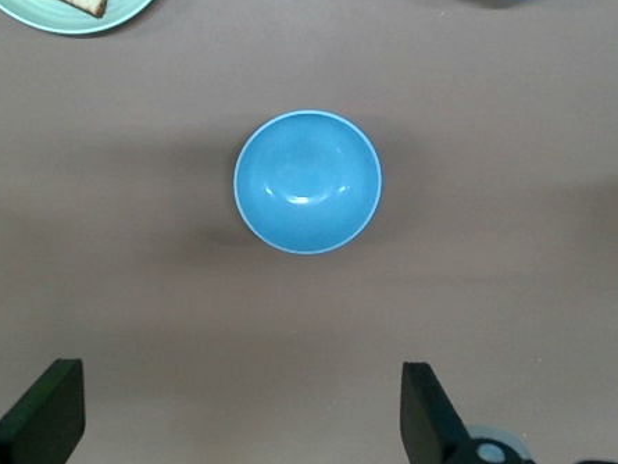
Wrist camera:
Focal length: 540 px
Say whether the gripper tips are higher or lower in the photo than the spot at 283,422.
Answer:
higher
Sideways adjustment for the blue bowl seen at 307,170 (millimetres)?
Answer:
37 mm to the right
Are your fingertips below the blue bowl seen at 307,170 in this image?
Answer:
yes
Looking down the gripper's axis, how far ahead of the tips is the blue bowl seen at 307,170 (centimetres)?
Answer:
~36.4 cm
